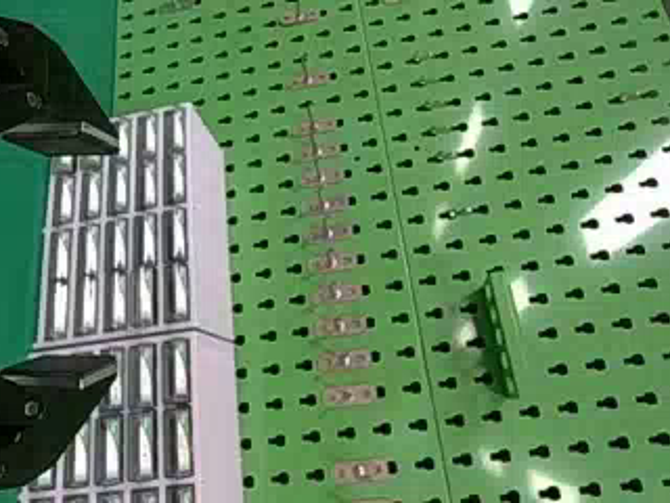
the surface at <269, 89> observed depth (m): 0.826
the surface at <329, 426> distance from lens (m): 0.635
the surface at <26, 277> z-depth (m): 0.566
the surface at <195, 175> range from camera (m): 0.629
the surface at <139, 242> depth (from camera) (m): 0.585
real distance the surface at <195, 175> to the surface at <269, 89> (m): 0.284
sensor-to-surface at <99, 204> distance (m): 0.610
